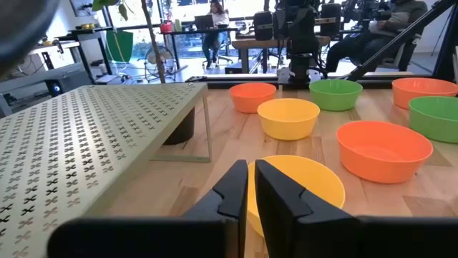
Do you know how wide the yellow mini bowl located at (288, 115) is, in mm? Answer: 100 millimeters
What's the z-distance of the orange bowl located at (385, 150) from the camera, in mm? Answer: 380 millimeters
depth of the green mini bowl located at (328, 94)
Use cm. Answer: 52.4 centimeters
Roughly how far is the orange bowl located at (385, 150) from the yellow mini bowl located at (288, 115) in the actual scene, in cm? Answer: 19.3 centimeters
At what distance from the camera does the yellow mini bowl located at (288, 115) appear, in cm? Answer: 50.7 centimeters
